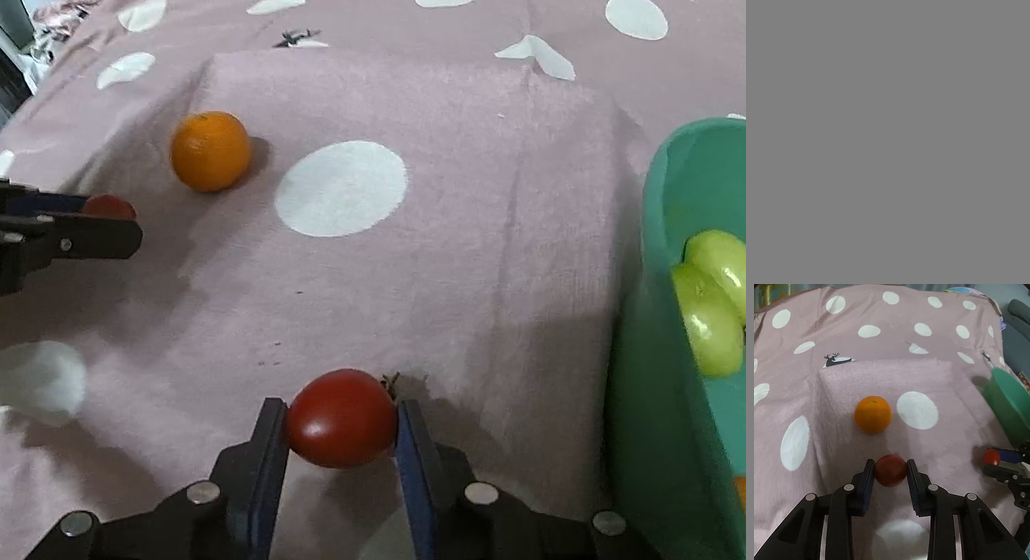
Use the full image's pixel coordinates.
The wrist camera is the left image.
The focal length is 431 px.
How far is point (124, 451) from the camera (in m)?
0.151
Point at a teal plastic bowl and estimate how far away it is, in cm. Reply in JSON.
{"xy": [693, 476], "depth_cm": 5.6}
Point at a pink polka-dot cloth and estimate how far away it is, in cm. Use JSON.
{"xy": [483, 233], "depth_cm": 17.5}
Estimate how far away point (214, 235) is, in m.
0.212
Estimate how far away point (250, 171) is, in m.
0.237
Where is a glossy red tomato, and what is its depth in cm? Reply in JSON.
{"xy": [342, 418], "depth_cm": 10.5}
